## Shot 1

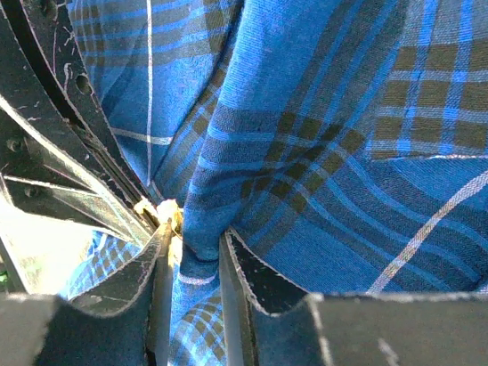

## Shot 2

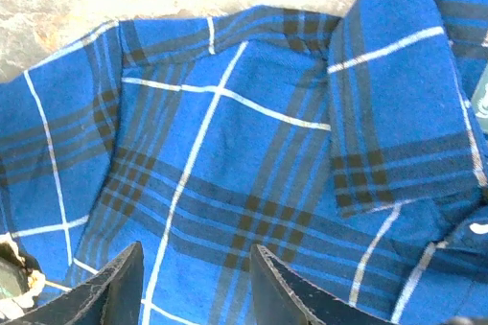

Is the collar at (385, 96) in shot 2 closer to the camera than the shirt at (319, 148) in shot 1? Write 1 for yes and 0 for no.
0
